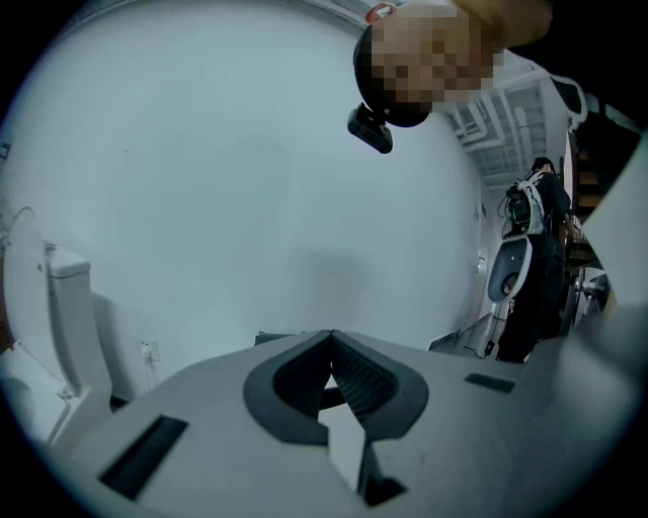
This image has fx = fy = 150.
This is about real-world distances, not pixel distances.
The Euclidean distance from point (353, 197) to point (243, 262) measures 44.8 centimetres.
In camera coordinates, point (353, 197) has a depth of 55.7 centimetres.
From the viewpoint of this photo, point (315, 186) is 48.7 centimetres away.
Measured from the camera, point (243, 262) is 41.3 centimetres away.
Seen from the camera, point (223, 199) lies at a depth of 37.0 centimetres.
